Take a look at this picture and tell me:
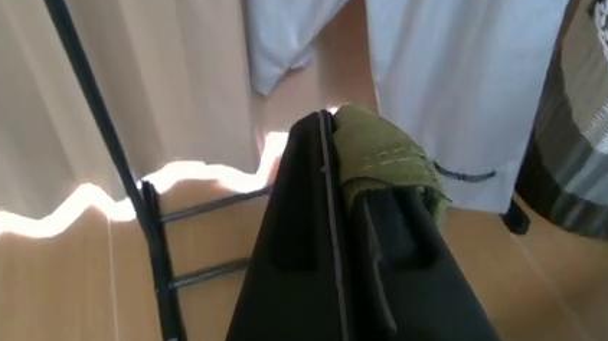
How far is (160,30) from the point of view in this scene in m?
0.850

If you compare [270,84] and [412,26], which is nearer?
[412,26]

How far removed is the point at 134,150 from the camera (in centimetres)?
102.6

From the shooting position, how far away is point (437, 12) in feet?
1.989

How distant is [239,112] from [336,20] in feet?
0.869

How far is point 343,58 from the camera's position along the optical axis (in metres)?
0.995

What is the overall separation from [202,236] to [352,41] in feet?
1.732

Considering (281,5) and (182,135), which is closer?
(281,5)

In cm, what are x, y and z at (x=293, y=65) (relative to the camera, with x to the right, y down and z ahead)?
(-2.3, -21.3, 93.8)

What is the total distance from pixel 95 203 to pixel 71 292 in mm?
216

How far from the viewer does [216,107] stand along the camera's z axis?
0.950m

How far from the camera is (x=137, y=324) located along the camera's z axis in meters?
0.919

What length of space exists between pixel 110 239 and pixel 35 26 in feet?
1.606

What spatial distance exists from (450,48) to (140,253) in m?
0.754

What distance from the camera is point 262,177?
112.3 cm

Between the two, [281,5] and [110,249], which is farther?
[110,249]

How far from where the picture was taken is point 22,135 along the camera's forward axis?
882 mm

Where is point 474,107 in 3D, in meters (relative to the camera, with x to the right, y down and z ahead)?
(0.230, -0.087, 0.637)

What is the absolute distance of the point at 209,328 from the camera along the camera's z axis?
0.911m

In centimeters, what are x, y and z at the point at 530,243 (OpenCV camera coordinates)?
(48.0, 15.5, 101.0)

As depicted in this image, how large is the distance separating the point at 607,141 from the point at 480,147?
0.241m
